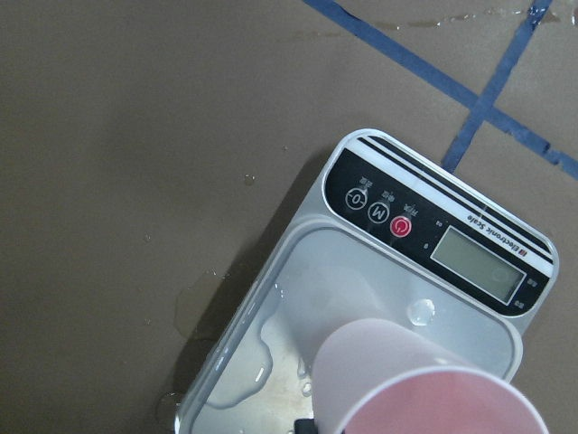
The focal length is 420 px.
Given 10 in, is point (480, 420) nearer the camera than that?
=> yes
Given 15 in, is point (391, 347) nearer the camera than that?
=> yes
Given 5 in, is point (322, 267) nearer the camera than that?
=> no
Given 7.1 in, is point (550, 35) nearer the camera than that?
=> no
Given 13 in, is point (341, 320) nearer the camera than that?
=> yes
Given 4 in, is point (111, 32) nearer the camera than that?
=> no
